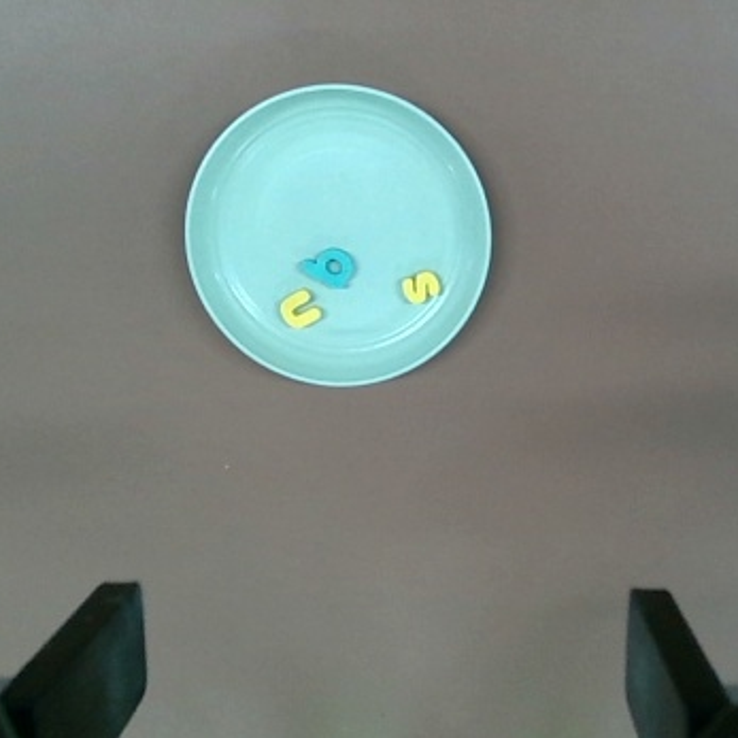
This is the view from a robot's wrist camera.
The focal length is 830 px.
Determine the axial distance between the fingertips and the green plate at <334, 156>. Answer in m.
About 0.395 meters, forward only.
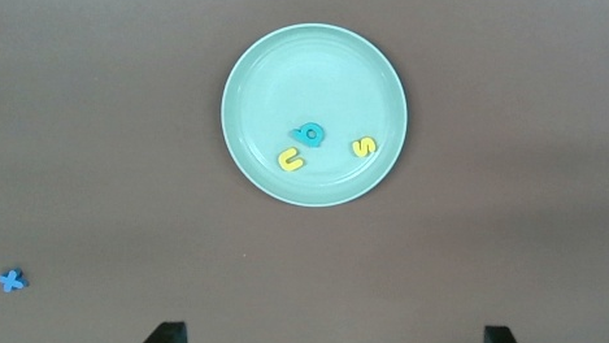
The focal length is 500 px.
Determine the axial distance between the fingertips and the green plate at <296, 82>. Answer in m.
About 0.400 meters, forward only.
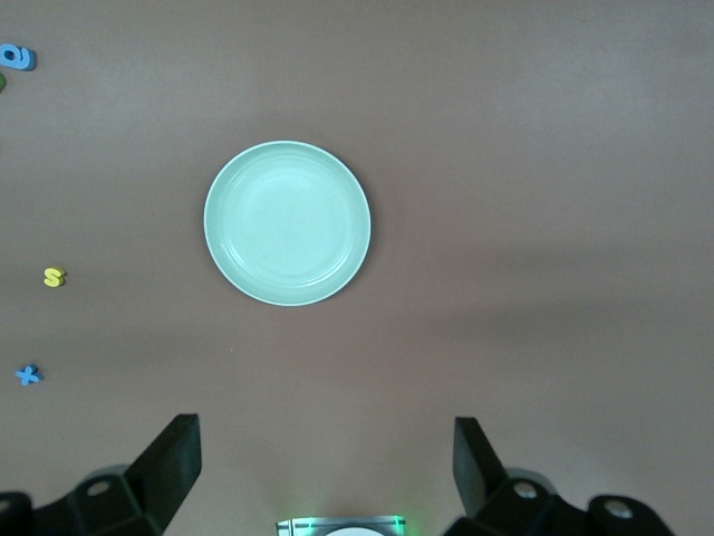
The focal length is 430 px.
Determine the axial distance between the fingertips and the green plate at <286, 222>. Answer in m.
About 0.383 meters, forward only.
